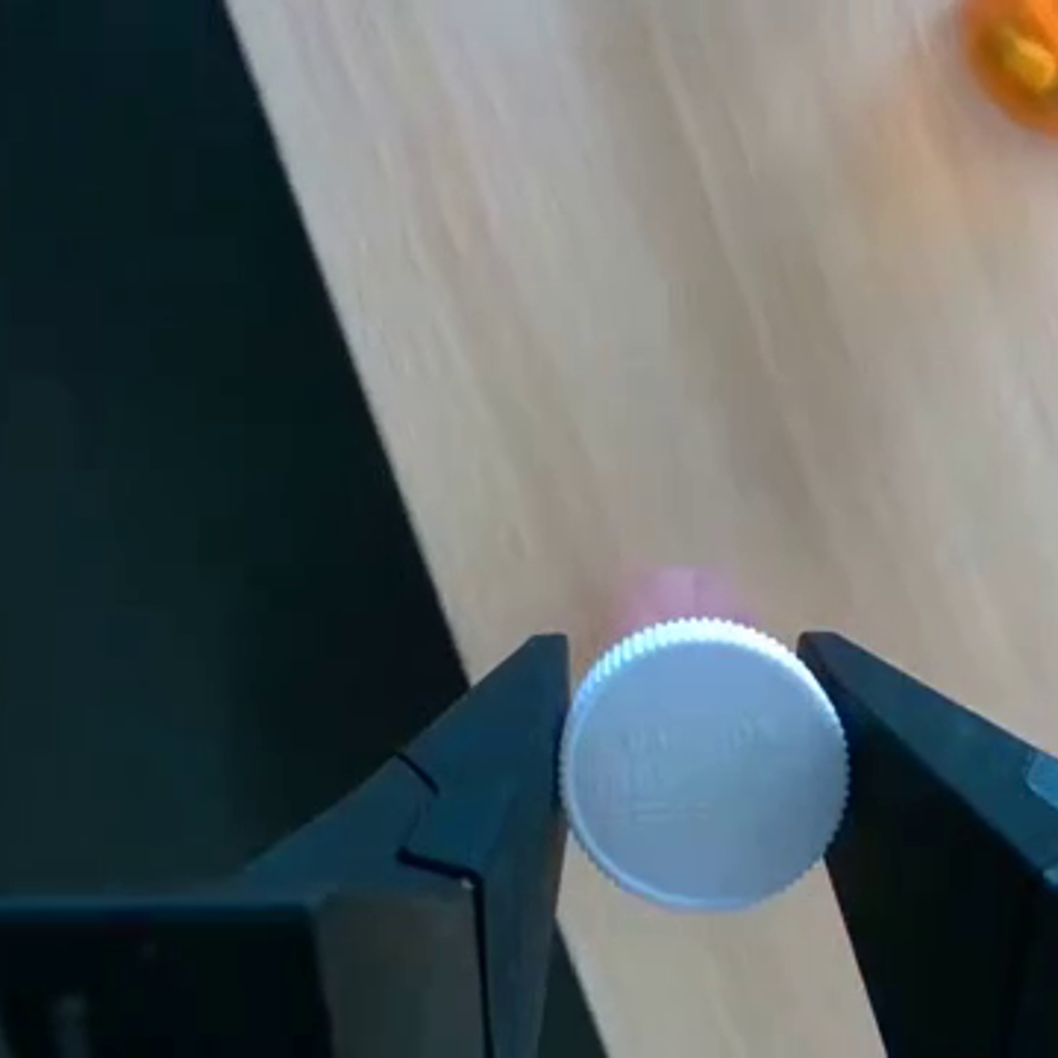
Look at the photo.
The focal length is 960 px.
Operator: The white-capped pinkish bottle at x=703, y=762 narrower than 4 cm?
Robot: yes
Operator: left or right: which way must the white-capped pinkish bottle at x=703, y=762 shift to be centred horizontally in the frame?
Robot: left
